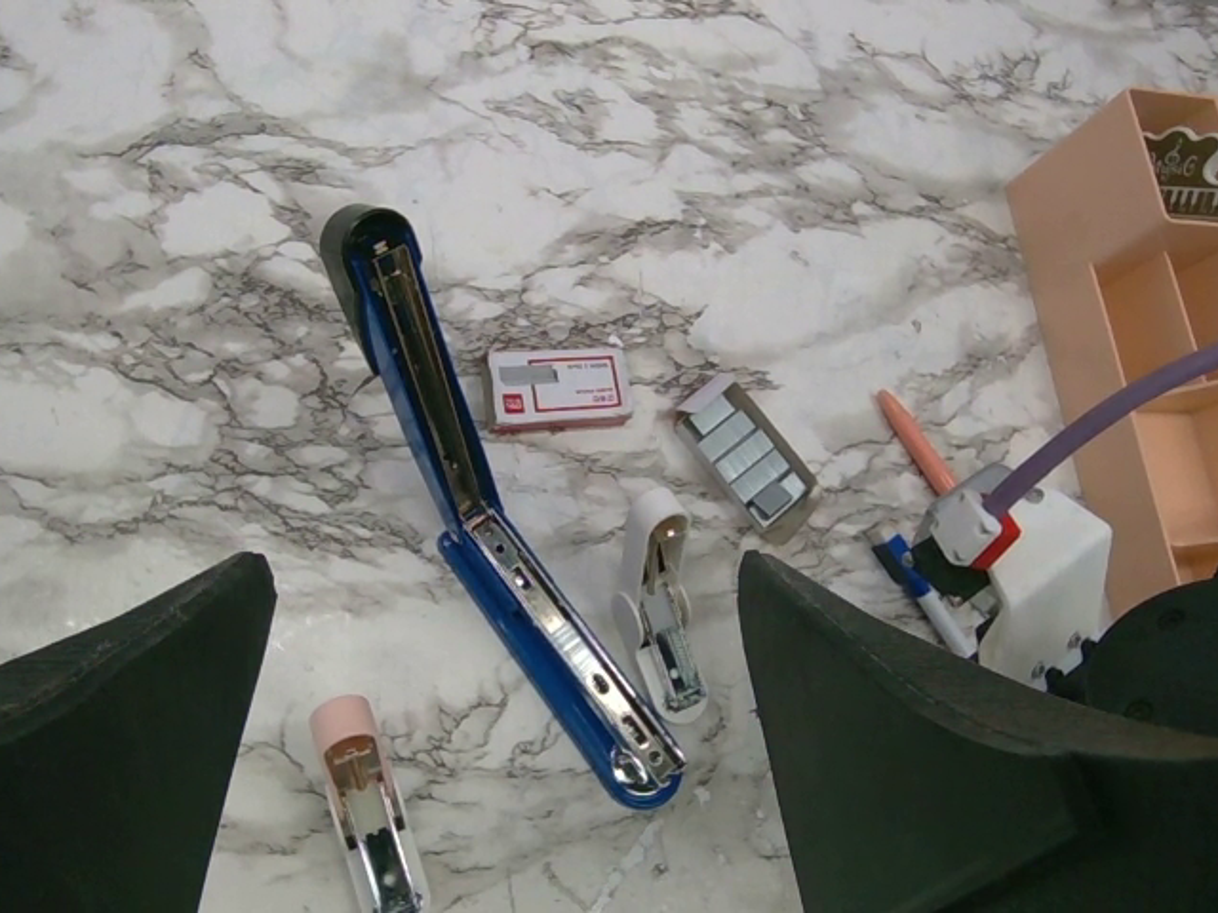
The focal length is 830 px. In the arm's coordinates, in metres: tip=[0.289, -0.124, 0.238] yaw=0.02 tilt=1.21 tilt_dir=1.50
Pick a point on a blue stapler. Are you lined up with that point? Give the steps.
Blue stapler: pixel (604, 714)
Spot straight below the gripper: (401, 675)
Error right in the image: about 0.084 m
Error up in the image: about -0.017 m
Image right, in the arm's axes = (cos(yaw), sin(yaw)) = (cos(0.02), sin(0.02)) = (1.000, 0.020)
Image up, in the arm's axes = (-sin(yaw), cos(yaw)) = (-0.020, 1.000)
Move = error right * image right + error up * image up = 0.084 * (1.000, 0.020) + (-0.017) * (-0.020, 1.000) = (0.084, -0.015) m
Target = tip + move = (0.289, -0.124) + (0.084, -0.015) = (0.373, -0.139) m
Length of the move = sqrt(0.084^2 + (-0.015)^2) = 0.085 m
Lined up (within 0.02 m)? 0.085 >= 0.02, so no
